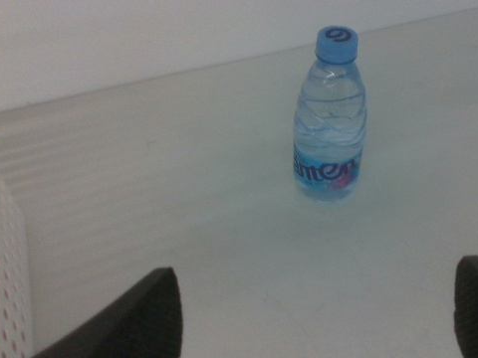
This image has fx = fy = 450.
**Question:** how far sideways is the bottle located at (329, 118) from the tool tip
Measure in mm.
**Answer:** right 14

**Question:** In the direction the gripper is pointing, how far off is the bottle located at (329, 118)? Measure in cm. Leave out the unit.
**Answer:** 26.2

